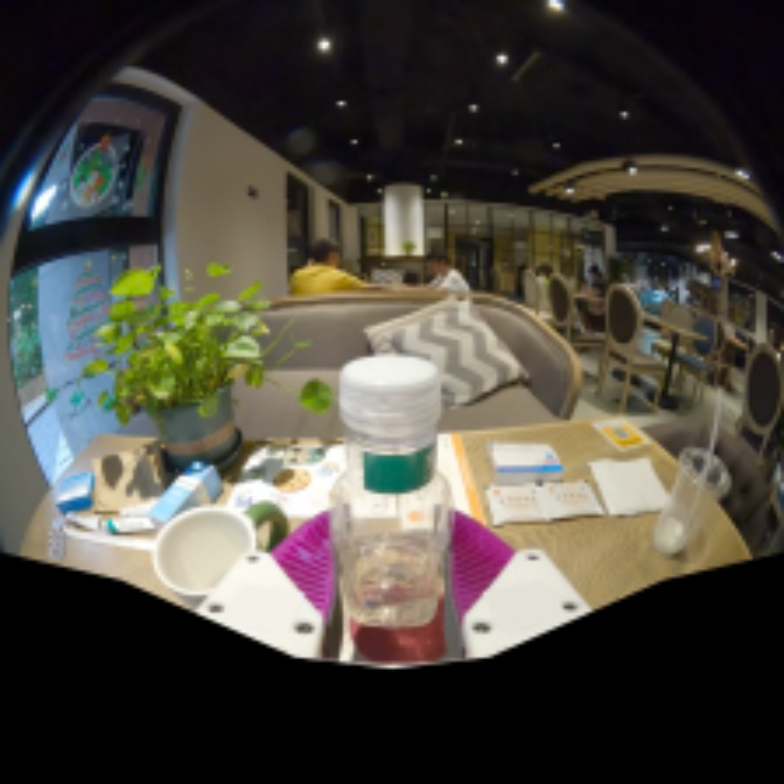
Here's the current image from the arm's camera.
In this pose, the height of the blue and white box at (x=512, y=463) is 22 millimetres.
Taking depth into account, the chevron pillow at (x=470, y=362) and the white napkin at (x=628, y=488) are 812 millimetres apart.
